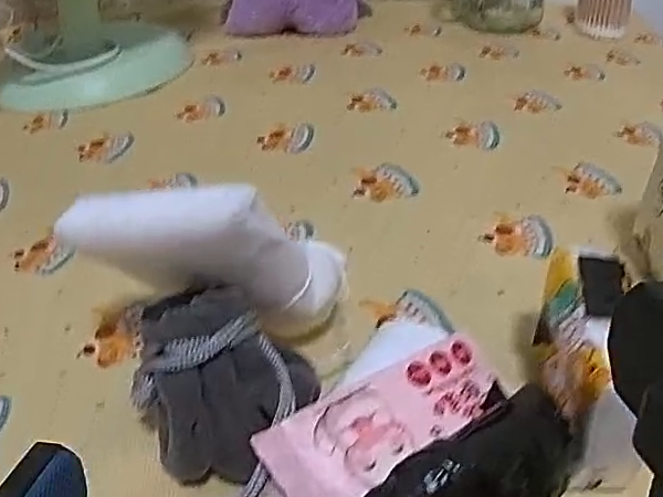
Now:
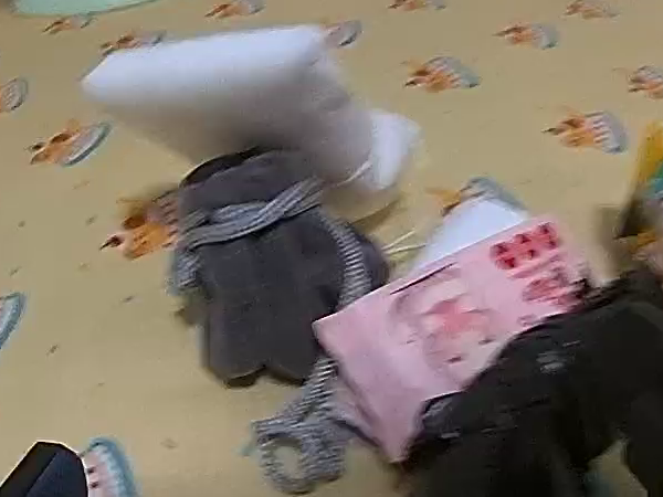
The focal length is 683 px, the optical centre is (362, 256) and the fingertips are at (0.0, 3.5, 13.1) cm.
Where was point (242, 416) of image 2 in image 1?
out of view
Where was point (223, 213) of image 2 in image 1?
[173, 346]
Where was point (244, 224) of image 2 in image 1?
[190, 356]
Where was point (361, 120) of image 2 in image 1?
[295, 258]
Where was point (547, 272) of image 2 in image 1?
[457, 386]
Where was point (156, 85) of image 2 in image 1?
[115, 233]
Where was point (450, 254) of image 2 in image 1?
[369, 375]
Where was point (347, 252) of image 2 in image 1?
[280, 377]
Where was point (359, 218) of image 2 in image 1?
[299, 334]
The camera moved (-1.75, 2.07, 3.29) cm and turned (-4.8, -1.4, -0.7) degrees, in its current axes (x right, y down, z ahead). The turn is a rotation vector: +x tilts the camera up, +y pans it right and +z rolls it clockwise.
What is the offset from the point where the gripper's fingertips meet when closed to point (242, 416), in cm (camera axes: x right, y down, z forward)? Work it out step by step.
Same point in image 1: out of view, so can't triangulate
Depth by eye ≈ 17.8 cm
Right of the camera = (x - centre x) × depth / focal length = (242 - 362) × 17.8 / 683 = -3.1 cm
Down from the camera = (y - centre y) × depth / focal length = (416 - 256) × 17.8 / 683 = 4.2 cm
From the fingertips = (right, down, depth) - fingertips = (-3.1, 4.2, 17.8) - (0.0, 3.5, 13.1) = (-3.1, 0.7, 4.7) cm
If I closed now, would that point be between the fingertips? no
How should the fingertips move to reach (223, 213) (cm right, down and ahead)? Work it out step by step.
Same point in image 1: (173, 346)
Lens distortion: small
With the camera's turn undone = (173, 346) rotated by (4.8, 1.4, 0.7) degrees = (191, 286)
Disparity in y = 286 - 213 = 73 px
Pixels from centre = 286 - 256 = 30 px
Depth = (focal length × move down - pixels from centre × move ahead) / disparity = (683 × 2.07 - 30 × 3.29) / 73 = (1413.81 - 98.7) / 73 = 1315.11 / 73 = 18.0 cm
Right of the camera = (x - centre x) × depth / focal length = (223 - 362) × 18.0 / 683 = -3.7 cm
Down from the camera = (y - centre y) × depth / focal length = (213 - 256) × 18.0 / 683 = -1.1 cm
From the fingertips = (right, down, depth) - fingertips = (-3.7, -1.1, 18.0) - (0.0, 3.5, 13.1) = (-3.7, -4.6, 4.9) cm
If I closed now, would that point be between the fingertips? no
